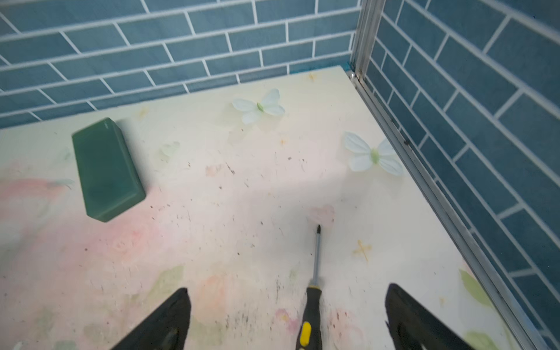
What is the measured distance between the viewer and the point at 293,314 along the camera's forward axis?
0.229 metres

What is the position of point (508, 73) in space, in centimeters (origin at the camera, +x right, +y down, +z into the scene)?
(26.1, -11.3, 22.4)

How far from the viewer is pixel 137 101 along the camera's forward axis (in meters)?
0.476

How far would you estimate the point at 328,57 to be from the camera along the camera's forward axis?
0.486 metres

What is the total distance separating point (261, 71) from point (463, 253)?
50.2cm

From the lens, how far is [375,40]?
439 millimetres

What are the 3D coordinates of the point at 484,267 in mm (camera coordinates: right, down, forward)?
(284, 115, 272)

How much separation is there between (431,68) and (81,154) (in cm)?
61.1

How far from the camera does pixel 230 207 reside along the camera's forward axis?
307 mm

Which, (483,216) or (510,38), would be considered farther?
(483,216)

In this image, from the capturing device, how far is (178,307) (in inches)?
3.36

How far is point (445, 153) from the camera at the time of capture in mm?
328

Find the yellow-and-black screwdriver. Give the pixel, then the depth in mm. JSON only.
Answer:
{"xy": [312, 306], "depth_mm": 221}

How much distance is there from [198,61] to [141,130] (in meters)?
0.186

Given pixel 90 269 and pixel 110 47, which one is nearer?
pixel 90 269

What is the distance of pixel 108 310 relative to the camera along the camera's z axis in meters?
0.242

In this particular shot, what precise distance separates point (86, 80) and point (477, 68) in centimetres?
69.3

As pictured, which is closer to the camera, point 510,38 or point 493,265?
point 510,38
